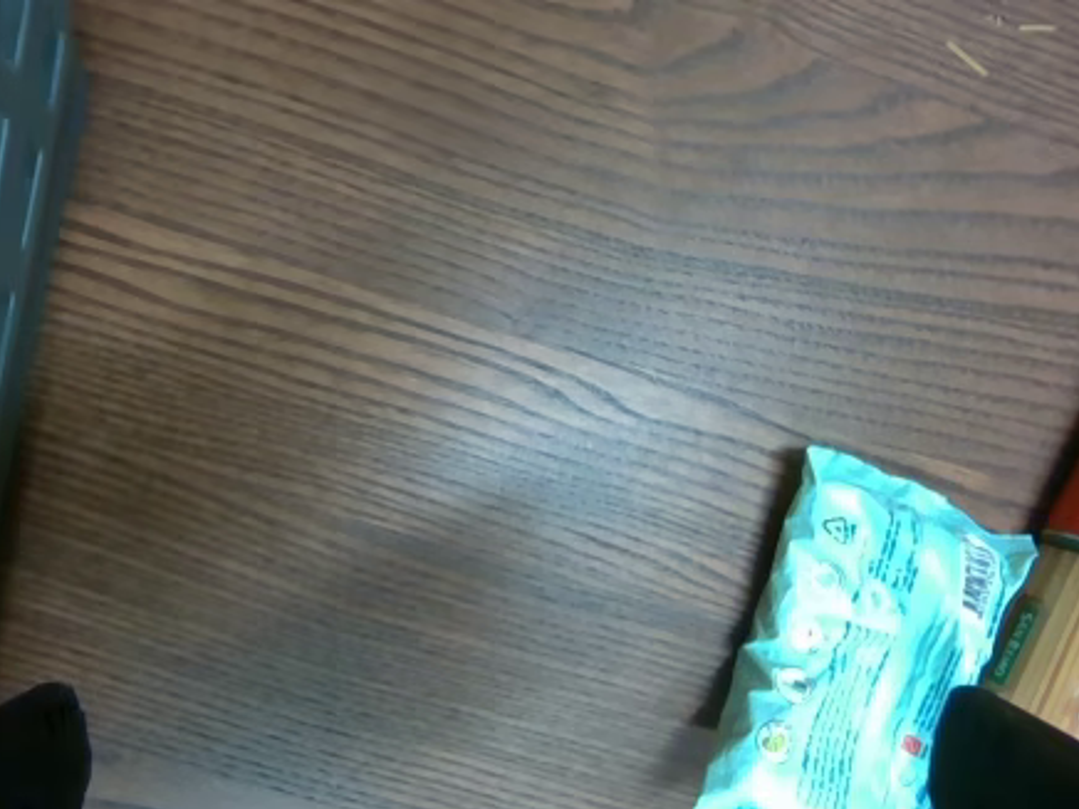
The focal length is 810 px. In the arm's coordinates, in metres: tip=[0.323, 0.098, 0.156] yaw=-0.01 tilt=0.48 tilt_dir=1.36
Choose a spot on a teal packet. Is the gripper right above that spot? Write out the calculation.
Teal packet: pixel (894, 580)
Where the gripper would land: (442, 556)
Gap right in the picture: about 0.139 m
Gap up in the picture: about -0.005 m
Picture right, in the arm's axes = (cos(yaw), sin(yaw)) = (cos(-0.01), sin(-0.01)) = (1.000, -0.010)
Picture up, in the arm's axes = (-sin(yaw), cos(yaw)) = (0.010, 1.000)
Move = gap right * picture right + gap up * picture up = 0.139 * (1.000, -0.010) + (-0.005) * (0.010, 1.000) = (0.139, -0.006) m
Target = tip + move = (0.323, 0.098) + (0.139, -0.006) = (0.462, 0.092) m
Distance to move = sqrt(0.139^2 + (-0.006)^2) = 0.139 m
Lined up (within 0.02 m)? 0.139 >= 0.02, so no
